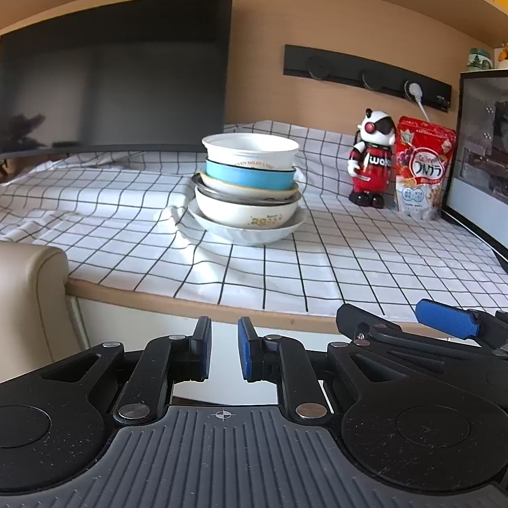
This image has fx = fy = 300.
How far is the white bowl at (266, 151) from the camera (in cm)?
43.5
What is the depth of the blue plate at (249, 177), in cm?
45.3
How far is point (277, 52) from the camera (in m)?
0.65
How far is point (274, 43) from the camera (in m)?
0.64
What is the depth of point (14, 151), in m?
0.71
